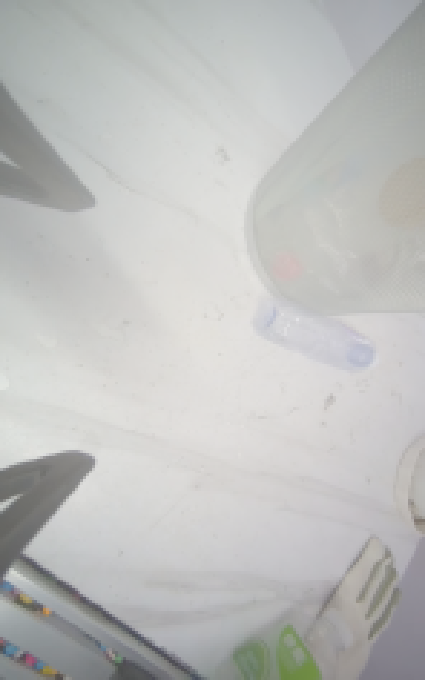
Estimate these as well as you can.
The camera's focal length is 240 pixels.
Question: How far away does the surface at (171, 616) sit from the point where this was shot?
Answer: approx. 9.9 in

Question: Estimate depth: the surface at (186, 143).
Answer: approx. 10.7 in

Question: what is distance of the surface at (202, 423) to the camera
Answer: approx. 10.6 in

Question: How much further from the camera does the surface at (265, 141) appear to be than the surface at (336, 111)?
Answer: approx. 5.2 in

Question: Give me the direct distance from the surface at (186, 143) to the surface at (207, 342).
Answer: approx. 8.9 in

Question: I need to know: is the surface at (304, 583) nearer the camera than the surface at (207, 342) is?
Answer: no

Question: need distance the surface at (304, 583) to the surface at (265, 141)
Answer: approx. 23.4 in

